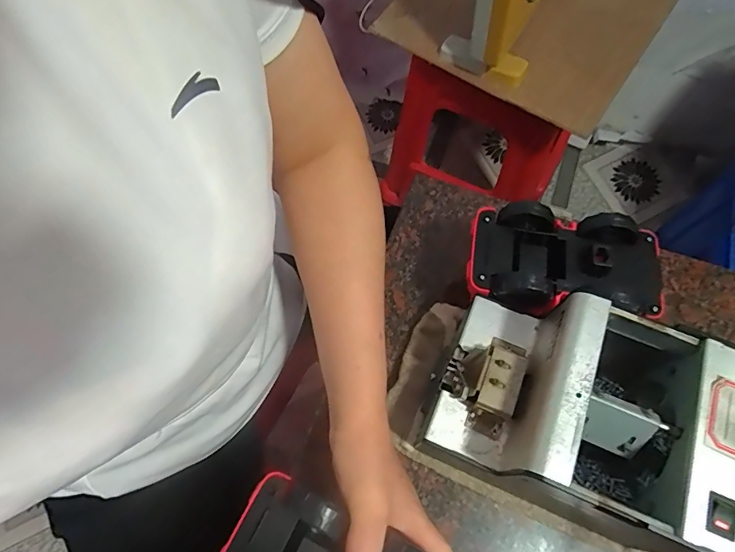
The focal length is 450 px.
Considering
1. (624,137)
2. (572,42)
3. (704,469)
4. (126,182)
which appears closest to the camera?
(126,182)

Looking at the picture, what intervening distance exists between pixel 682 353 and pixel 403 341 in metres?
0.223

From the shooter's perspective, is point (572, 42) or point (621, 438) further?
point (572, 42)

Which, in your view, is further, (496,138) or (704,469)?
(496,138)

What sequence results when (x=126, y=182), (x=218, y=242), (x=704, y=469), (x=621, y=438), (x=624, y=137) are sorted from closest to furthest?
(x=126, y=182) → (x=218, y=242) → (x=704, y=469) → (x=621, y=438) → (x=624, y=137)

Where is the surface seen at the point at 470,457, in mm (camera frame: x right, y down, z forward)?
(72, 127, 315)

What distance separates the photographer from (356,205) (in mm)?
338

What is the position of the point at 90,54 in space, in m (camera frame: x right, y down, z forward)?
(-0.098, -0.078, 0.158)

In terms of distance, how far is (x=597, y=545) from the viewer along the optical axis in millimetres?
358

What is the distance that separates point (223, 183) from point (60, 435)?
4.98 inches

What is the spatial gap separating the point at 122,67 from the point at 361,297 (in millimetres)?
208

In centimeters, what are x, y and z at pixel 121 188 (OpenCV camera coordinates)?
(-9.5, -3.4, 17.4)

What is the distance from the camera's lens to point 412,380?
15.69 inches

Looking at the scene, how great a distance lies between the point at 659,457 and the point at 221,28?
357 millimetres

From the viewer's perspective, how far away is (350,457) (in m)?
0.300

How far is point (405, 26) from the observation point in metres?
0.799

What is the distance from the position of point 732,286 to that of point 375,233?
381 millimetres

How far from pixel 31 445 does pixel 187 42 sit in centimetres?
17.5

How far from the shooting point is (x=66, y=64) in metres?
0.153

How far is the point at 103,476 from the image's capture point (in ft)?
1.230

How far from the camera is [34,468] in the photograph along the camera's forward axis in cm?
18.5

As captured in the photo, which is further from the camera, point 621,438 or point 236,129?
point 621,438

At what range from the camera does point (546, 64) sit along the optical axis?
0.899 metres
